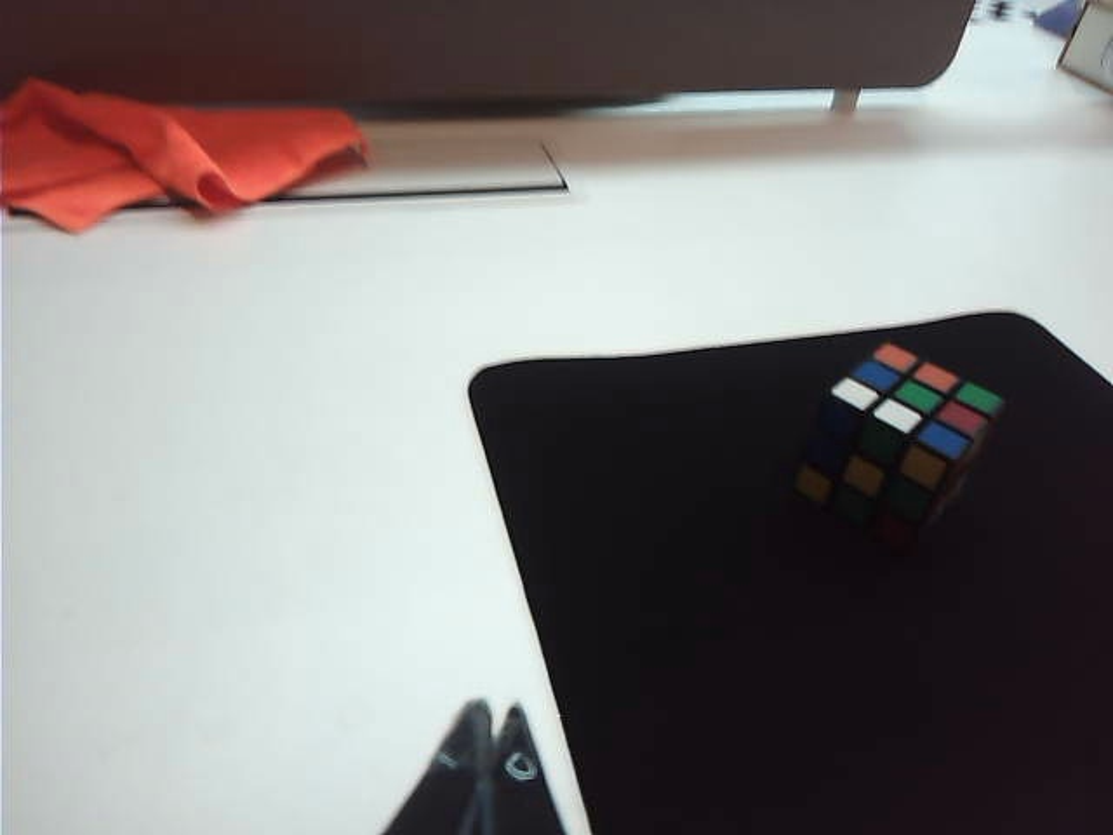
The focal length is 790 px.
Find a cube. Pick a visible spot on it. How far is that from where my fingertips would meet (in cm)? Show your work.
Where the fingertips would meet: pixel (494, 736), depth ≈ 9.5 cm
Cube: pixel (901, 427), depth ≈ 32.1 cm
Ahead = object depth - fingertip depth = 32.1 - 9.5 = 22.6 cm
Right of the fingertips ≈ 14.3 cm
Down from the fingertips ≈ -3.5 cm
Distance = √(ahead² + right² + down²) = √(22.6² + 14.3² + (-3.5)²) = 27.0 cm
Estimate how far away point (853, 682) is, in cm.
29.8
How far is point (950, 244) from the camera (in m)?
0.579
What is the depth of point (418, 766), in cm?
26.4
